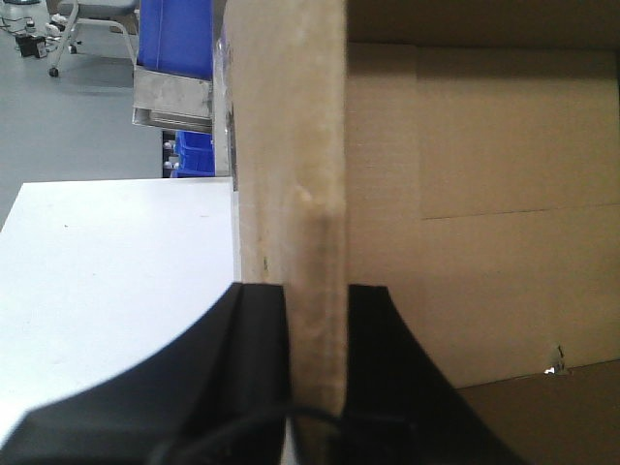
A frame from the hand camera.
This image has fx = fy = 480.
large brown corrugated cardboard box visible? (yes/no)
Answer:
yes
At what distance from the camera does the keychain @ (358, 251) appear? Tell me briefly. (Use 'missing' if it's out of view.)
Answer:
missing
